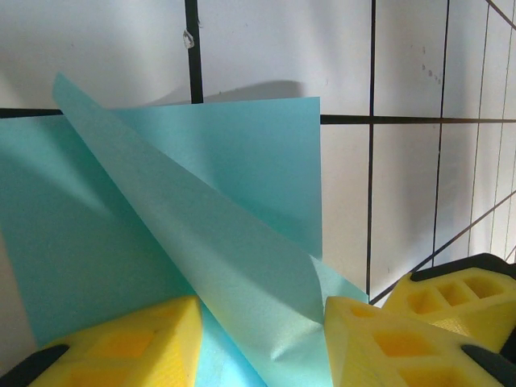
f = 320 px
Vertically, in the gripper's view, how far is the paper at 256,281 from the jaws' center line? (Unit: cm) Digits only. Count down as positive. -1.4
